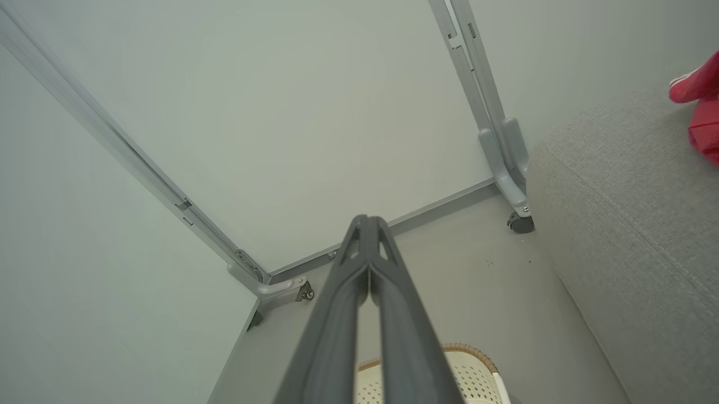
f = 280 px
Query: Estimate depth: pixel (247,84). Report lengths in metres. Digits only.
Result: 0.76
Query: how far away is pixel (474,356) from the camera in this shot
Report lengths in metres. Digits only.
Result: 0.41
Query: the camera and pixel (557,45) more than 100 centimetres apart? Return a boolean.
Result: false
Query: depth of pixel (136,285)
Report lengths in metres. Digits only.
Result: 0.68
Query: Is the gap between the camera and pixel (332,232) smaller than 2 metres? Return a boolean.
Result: true
